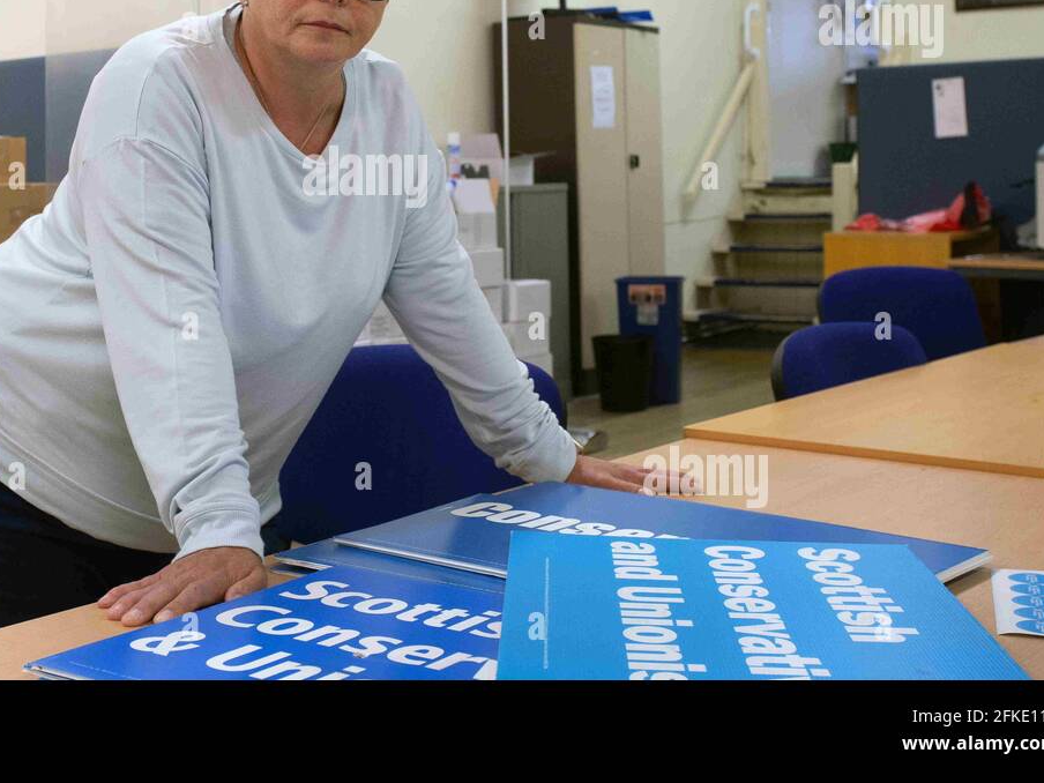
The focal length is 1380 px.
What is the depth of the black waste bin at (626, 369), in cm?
650.4
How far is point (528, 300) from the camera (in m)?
6.145
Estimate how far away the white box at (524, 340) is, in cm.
597.7
